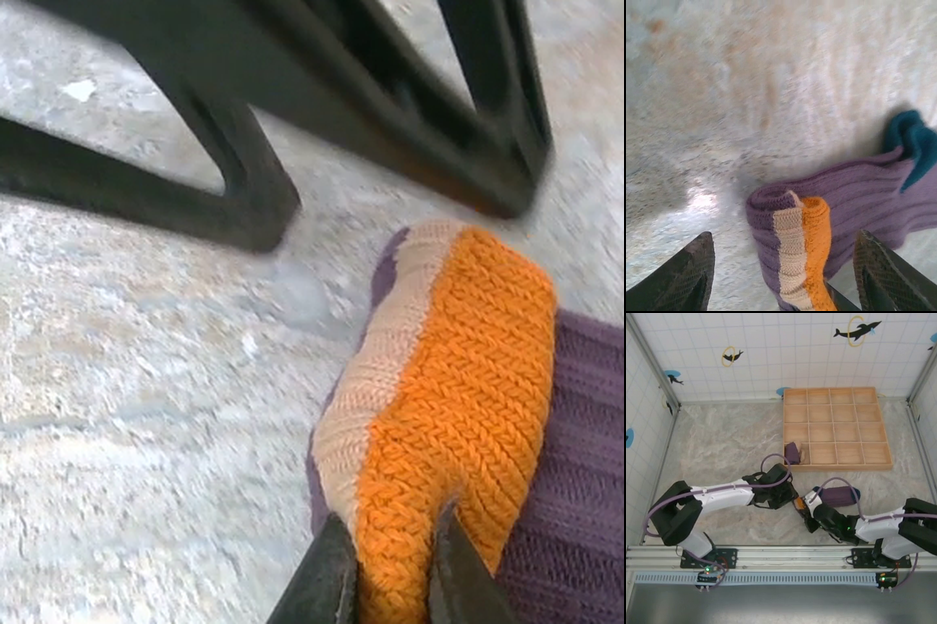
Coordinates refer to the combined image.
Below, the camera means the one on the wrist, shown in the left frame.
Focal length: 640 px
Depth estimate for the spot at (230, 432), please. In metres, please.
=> 0.136 m
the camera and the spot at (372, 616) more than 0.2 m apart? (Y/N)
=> N
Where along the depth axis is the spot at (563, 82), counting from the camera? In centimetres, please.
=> 16.1 cm
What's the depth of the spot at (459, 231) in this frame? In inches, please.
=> 4.3 in
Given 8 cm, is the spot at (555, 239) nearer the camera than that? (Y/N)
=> N
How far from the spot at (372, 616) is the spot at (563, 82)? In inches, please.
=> 5.6 in
